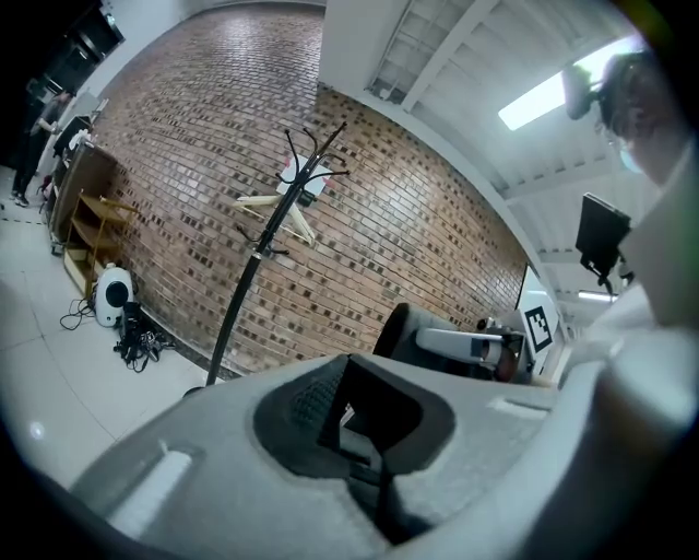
Which of these two is further from the camera: the point at [485, 225], the rack at [258, 254]?
Answer: the point at [485, 225]
What's the distance from my viewpoint to the point at [437, 240], in inches?
Answer: 48.5 inches
distance camera the point at [351, 132]
Report lengths in inches.
Answer: 40.5 inches
Of the point at [245, 366] and the point at [464, 170], which lies nearer to the camera?
Answer: the point at [245, 366]
Tell me the distance between the camera and the point at [324, 317]. Report lengths in inches.
Answer: 42.4 inches
depth from camera for the point at [277, 151]
Report lengths in inches.
Answer: 36.9 inches
